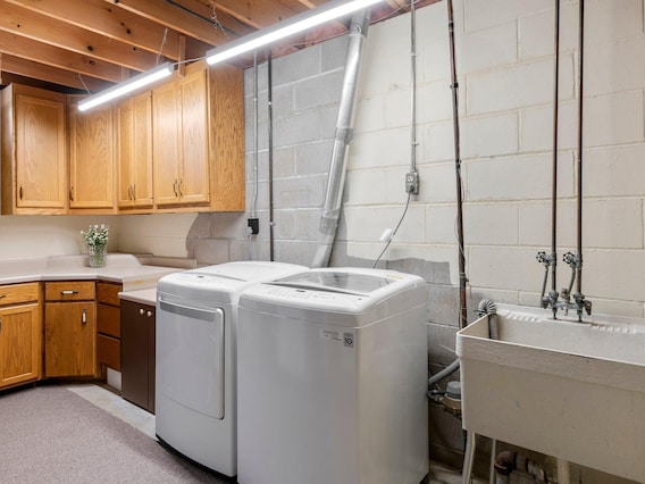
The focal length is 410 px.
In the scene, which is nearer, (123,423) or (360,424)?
(360,424)

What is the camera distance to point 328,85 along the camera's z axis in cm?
267

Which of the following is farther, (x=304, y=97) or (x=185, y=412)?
(x=304, y=97)

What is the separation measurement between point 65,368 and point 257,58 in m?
2.88

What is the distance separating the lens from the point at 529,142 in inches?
78.8

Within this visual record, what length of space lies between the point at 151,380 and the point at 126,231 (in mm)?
2131

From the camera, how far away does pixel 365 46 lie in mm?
2493

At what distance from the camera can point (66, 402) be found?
3.00m

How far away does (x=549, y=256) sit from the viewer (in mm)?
1821

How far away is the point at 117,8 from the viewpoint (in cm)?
272

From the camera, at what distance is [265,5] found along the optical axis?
2.63 meters

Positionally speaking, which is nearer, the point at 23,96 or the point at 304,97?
the point at 304,97

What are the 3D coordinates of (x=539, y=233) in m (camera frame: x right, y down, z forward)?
(1.02, -0.04, 1.98)

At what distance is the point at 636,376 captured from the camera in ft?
4.05

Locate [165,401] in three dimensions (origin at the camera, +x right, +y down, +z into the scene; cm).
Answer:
(-92, 93, 238)

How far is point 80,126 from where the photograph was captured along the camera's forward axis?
12.4 ft

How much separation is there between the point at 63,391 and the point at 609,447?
3545 mm

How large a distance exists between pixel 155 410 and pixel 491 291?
225cm

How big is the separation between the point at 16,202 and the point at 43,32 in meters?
1.48

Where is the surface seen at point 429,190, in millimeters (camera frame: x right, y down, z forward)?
(588, -284, 2292)

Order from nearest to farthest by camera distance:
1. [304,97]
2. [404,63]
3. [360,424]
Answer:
[360,424], [404,63], [304,97]

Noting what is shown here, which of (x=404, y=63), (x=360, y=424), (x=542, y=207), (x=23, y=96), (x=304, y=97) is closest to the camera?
(x=360, y=424)

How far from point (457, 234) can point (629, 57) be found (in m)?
1.03
